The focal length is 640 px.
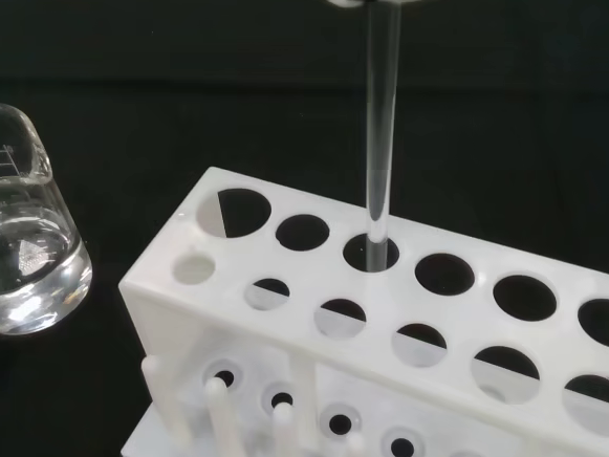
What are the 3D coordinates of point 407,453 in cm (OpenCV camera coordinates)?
(4.4, 9.7, 27.8)

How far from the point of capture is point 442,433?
28.1cm

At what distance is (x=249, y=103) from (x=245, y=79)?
1.17 inches

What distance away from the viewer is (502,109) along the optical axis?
0.438 meters

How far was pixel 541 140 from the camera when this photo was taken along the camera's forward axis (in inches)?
16.31

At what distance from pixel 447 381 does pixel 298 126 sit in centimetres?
26.2

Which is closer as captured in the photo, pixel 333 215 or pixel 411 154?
pixel 333 215

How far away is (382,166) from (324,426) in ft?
0.465

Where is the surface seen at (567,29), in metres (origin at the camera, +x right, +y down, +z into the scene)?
(0.205, -0.155, 0.502)

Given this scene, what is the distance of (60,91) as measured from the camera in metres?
0.469

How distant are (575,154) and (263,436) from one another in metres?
0.264

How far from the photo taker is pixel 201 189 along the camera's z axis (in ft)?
0.889

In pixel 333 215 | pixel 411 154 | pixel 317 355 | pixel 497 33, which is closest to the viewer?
pixel 317 355

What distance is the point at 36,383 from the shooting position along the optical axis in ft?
1.018

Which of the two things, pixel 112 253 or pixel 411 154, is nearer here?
pixel 112 253

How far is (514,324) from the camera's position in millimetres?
218

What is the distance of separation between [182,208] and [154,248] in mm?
23

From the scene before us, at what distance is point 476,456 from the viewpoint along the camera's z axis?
0.274 meters

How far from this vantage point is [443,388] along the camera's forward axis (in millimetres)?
203

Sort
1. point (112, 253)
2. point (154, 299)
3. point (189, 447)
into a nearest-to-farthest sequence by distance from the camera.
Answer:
1. point (154, 299)
2. point (189, 447)
3. point (112, 253)

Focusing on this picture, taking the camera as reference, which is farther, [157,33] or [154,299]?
[157,33]

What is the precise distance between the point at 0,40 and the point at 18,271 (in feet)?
0.982

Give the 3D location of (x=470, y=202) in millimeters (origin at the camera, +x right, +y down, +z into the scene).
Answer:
(98, -15, 380)
